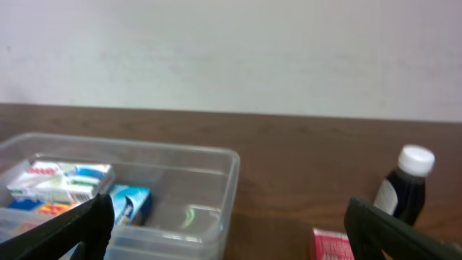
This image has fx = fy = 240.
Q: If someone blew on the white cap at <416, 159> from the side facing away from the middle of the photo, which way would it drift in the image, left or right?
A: left
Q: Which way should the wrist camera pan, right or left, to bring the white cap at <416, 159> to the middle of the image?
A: right
